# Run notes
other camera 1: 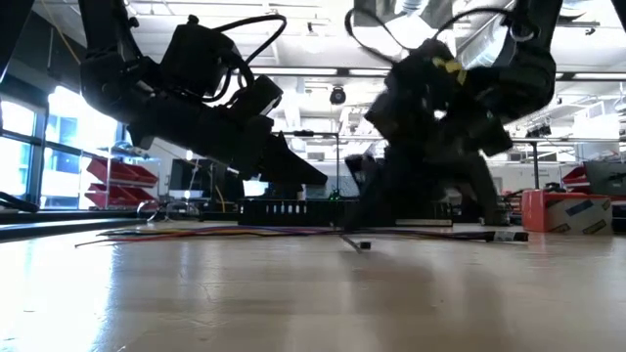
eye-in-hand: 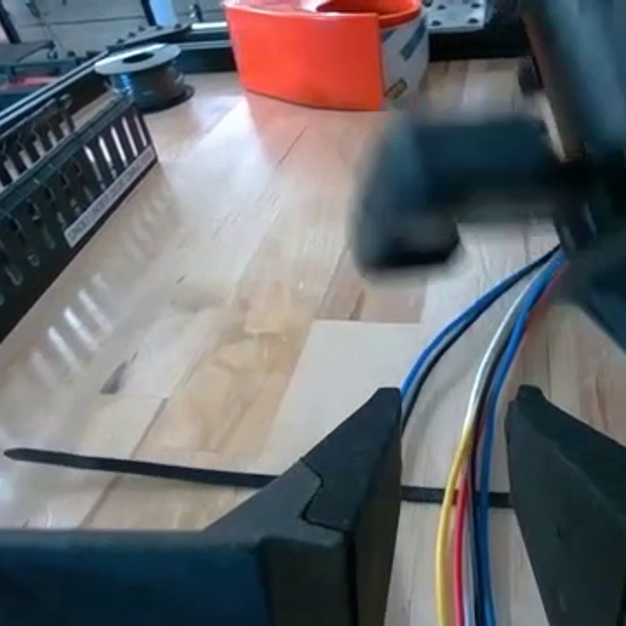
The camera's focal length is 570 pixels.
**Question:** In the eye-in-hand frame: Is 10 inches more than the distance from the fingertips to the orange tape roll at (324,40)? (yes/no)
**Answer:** No.

